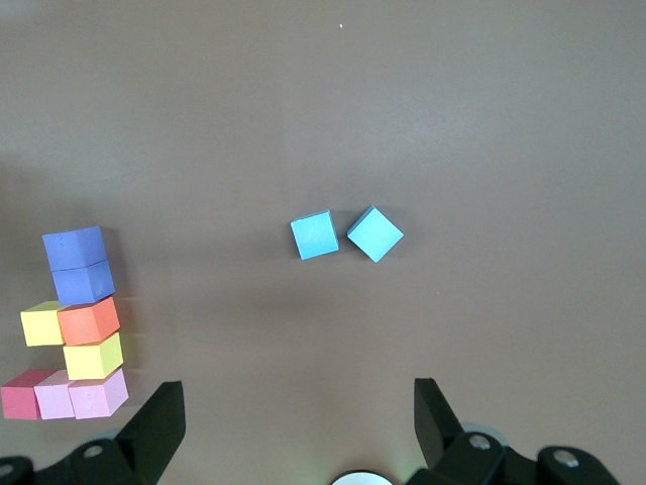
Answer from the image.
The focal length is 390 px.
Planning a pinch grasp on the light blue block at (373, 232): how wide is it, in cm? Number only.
6.4
